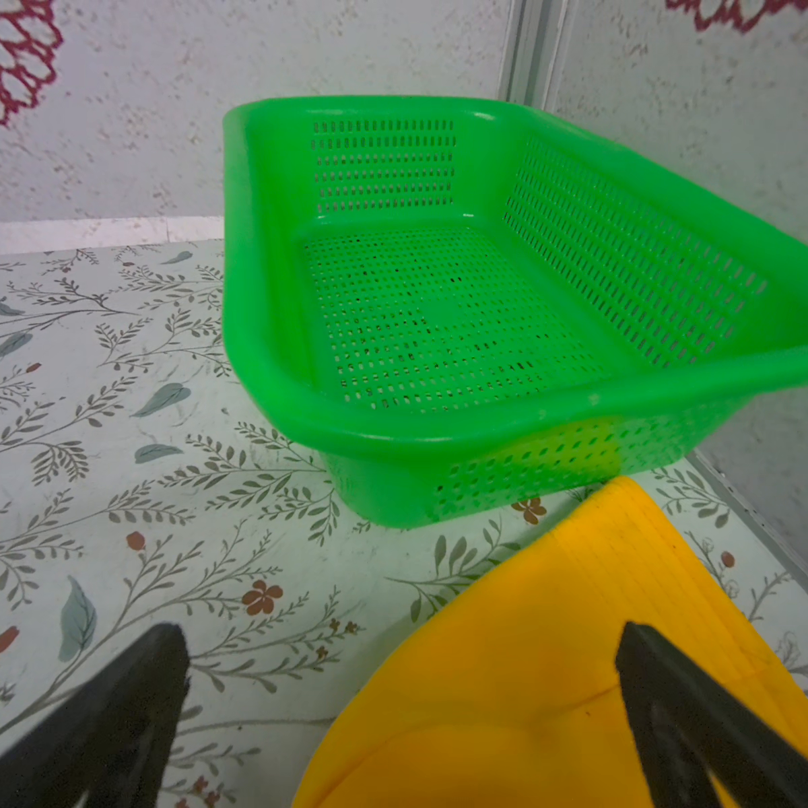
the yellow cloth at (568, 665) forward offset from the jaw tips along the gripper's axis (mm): 39
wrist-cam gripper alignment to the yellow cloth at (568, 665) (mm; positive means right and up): (+56, -60)
